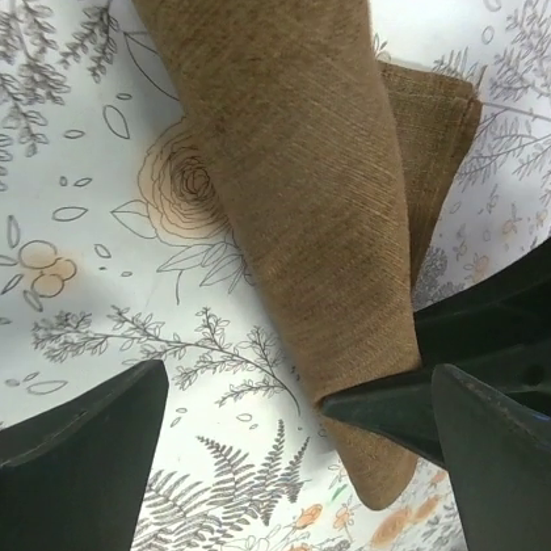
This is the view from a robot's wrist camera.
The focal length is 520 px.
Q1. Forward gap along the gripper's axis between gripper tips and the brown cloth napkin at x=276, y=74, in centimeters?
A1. 3.9 centimeters.

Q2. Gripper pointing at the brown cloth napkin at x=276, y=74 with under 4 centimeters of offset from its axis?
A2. No.

